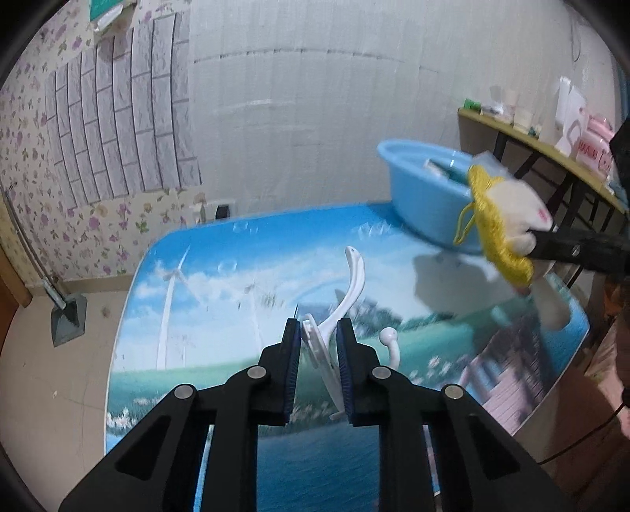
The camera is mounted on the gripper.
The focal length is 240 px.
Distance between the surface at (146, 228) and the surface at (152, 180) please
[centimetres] Around 19.9 cm, point to point.
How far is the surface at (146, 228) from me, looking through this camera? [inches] It's about 28.9 in away.
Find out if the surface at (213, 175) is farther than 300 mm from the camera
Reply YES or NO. YES.
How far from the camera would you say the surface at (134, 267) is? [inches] Roughly 32.7 in from the viewpoint.
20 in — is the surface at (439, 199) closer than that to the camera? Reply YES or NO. YES.
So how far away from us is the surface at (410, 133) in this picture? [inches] It's roughly 27.2 in from the lens.
